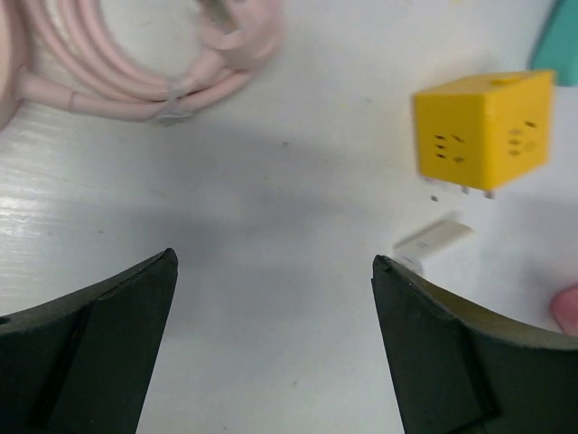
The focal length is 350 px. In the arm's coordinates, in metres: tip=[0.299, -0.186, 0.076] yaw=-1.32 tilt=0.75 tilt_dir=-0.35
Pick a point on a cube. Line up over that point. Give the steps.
Cube: at (482, 126)
Spot straight below the gripper: (225, 220)
Offset right in the image ≈ 0.135 m
Offset up in the image ≈ 0.055 m
Image right, in the arm's axes = (cos(yaw), sin(yaw)) = (cos(-1.32), sin(-1.32)) = (0.248, -0.969)
Image up, in the arm's axes = (-sin(yaw), cos(yaw)) = (0.969, 0.248)
Move = offset right × image right + offset up × image up = 0.135 × (0.248, -0.969) + 0.055 × (0.969, 0.248) = (0.087, -0.117) m
New position = tip + move = (0.299, -0.186) + (0.087, -0.117) = (0.386, -0.303) m
Length of the move = √(0.087² + (-0.117)²) = 0.146 m
Lined up before the move (within 0.02 m)? 0.146 ≥ 0.02, so no
